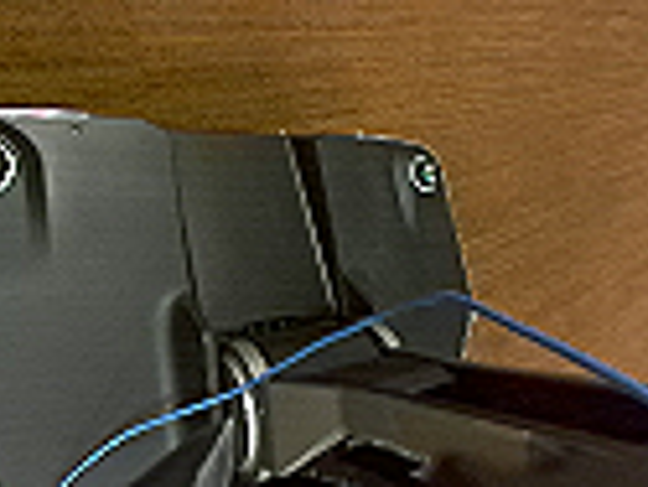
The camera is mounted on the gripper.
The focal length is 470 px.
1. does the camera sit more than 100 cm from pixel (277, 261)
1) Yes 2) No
2
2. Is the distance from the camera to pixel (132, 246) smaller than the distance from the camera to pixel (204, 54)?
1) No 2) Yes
2
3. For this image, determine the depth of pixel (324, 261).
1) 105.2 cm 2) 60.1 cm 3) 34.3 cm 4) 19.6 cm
2
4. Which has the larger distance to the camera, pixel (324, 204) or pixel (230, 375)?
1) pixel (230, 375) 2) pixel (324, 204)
2
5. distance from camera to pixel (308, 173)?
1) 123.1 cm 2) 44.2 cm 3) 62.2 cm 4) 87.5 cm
3
